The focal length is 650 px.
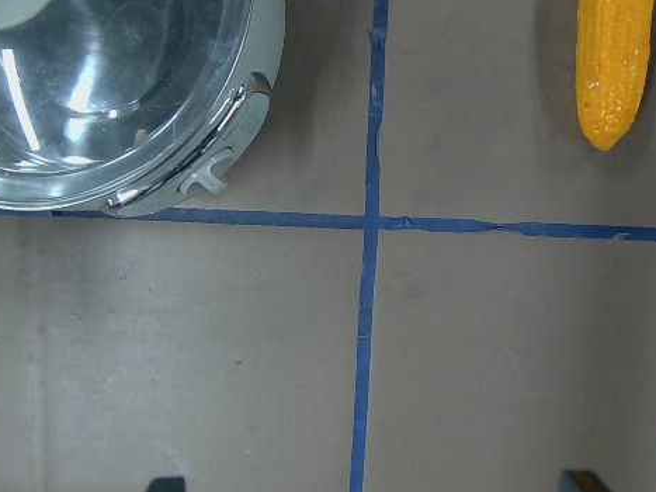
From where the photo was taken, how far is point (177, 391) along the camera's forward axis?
489mm

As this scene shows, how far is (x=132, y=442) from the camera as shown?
0.495m

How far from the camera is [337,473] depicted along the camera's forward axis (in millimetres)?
493

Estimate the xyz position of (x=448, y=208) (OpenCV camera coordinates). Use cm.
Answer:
(8.6, -2.7, 46.5)

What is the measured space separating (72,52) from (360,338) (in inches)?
10.68

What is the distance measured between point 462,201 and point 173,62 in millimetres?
217

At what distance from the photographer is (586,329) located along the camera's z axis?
47.3 centimetres

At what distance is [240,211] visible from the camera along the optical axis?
1.543 ft

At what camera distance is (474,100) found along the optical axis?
1.494 feet

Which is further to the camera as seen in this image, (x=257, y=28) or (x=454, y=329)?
(x=454, y=329)

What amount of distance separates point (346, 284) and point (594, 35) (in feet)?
0.771

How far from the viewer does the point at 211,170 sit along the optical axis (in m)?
0.374

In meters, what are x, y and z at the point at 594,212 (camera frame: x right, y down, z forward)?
(0.190, -0.023, 0.462)

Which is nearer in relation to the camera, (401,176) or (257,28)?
(257,28)

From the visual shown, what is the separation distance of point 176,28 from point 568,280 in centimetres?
31.9

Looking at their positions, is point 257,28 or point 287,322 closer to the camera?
point 257,28

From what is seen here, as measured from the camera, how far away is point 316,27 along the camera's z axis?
0.453 m

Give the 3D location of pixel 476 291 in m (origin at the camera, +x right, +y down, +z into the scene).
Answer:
(0.108, 0.033, 0.472)

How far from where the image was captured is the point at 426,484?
491 mm

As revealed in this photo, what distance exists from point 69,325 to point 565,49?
1.342 ft

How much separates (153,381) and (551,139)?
34.0 cm

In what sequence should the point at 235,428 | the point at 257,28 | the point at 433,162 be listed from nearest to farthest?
the point at 257,28 → the point at 433,162 → the point at 235,428

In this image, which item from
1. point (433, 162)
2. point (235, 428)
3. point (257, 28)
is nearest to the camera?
point (257, 28)
